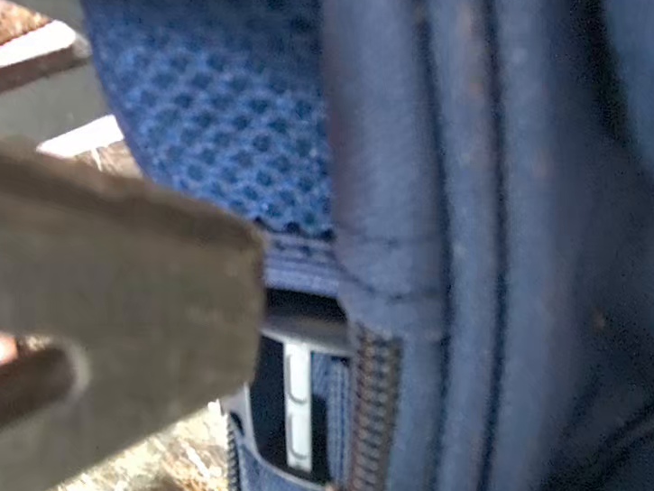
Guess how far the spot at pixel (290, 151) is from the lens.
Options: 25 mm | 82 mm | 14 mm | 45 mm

82 mm

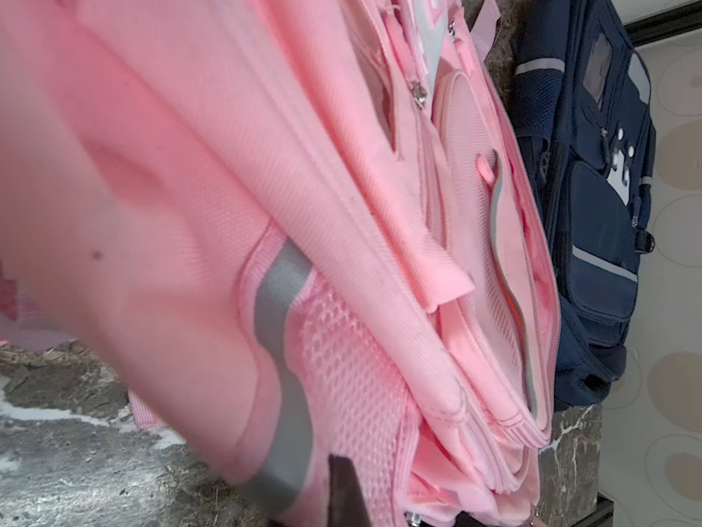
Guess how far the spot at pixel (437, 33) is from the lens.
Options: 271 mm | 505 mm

271 mm

